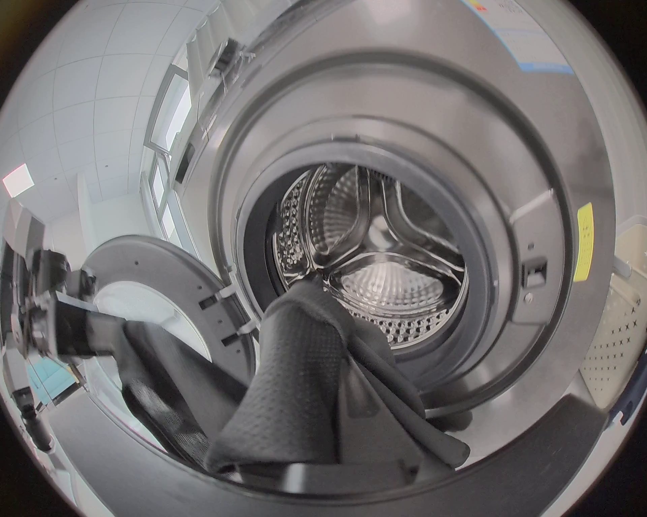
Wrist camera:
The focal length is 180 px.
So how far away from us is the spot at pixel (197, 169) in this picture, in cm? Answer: 22.9 centimeters
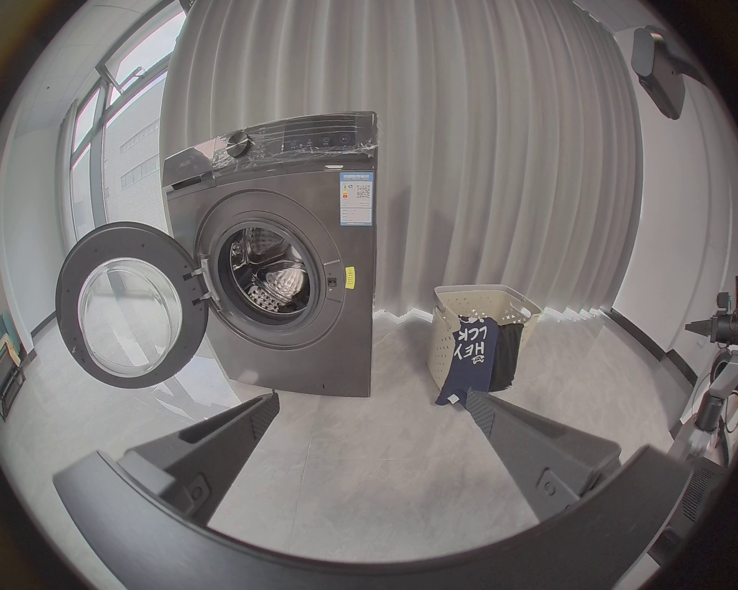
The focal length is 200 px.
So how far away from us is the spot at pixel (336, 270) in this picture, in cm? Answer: 46.8 centimeters
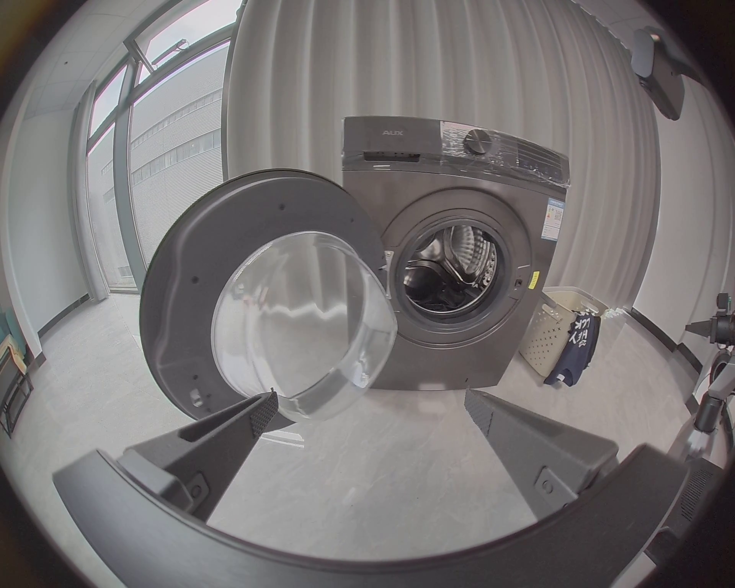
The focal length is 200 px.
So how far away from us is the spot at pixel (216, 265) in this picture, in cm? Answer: 18.1 centimeters
